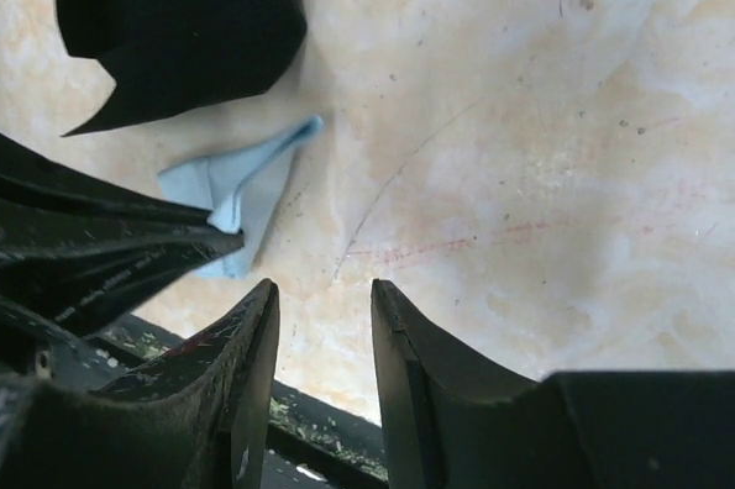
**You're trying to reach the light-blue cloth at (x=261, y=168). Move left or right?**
left

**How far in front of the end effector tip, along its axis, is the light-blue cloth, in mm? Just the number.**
85

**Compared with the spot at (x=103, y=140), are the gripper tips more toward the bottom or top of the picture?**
bottom

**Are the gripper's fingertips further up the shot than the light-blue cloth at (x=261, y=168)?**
no

